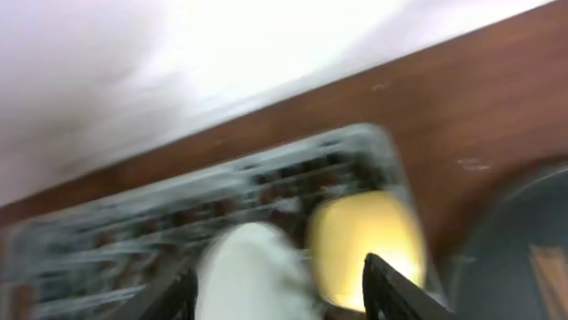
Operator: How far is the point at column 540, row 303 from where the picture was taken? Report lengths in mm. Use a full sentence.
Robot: The distance between the lens and the point at column 540, row 303 is 315 millimeters.
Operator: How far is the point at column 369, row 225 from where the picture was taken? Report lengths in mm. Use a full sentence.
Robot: The distance between the lens and the point at column 369, row 225 is 263 millimeters.
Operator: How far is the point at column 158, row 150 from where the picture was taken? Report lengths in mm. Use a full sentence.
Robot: The distance between the lens and the point at column 158, row 150 is 491 millimeters.
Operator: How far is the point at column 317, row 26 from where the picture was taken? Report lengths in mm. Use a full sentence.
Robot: The distance between the lens and the point at column 317, row 26 is 340 millimeters.
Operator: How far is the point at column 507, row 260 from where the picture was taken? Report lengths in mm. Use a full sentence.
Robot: The distance between the lens and the point at column 507, row 260 is 332 millimeters.
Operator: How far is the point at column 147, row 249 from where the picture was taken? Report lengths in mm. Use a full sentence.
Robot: The distance between the lens and the point at column 147, row 249 is 434 millimeters.
